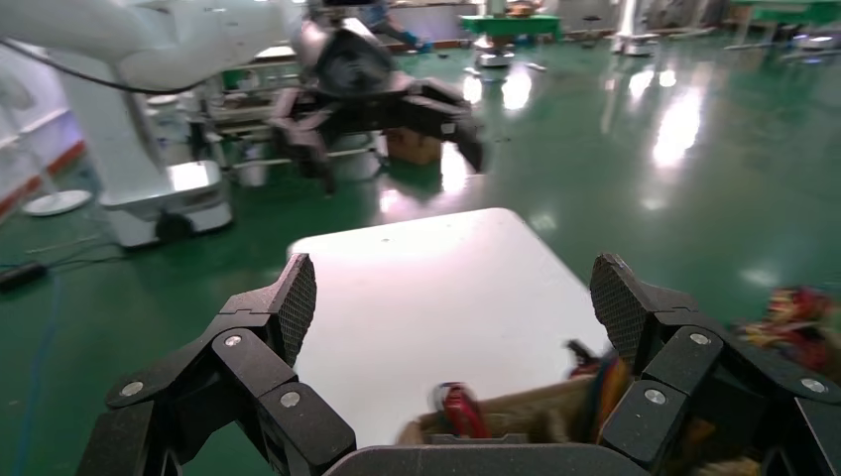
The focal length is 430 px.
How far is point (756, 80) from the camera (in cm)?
444.3
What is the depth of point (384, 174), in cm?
279.4
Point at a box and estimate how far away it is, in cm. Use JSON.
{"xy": [413, 148], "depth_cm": 286.8}
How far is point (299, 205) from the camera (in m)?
2.492
